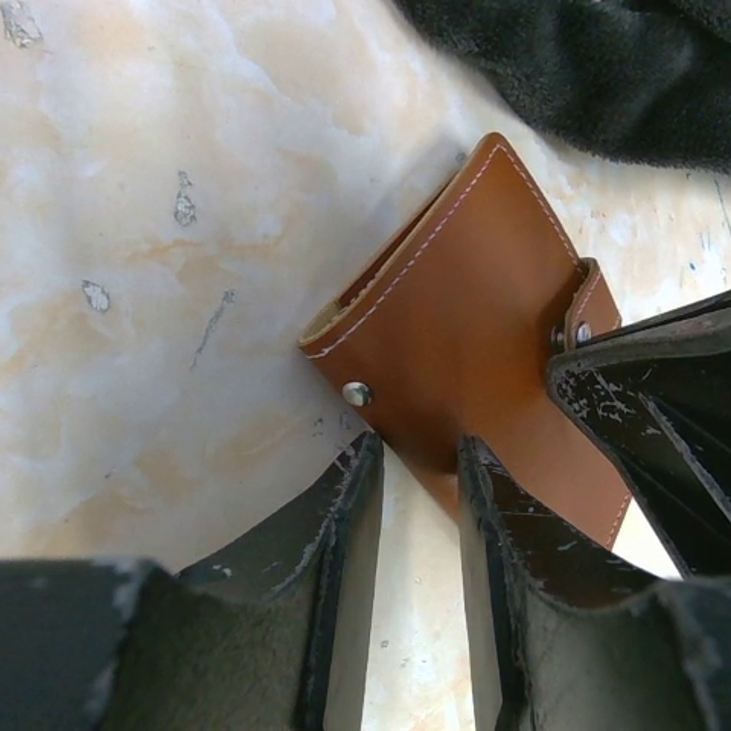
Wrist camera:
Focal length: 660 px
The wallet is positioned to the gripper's right.
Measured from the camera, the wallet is 15.5 centimeters away.
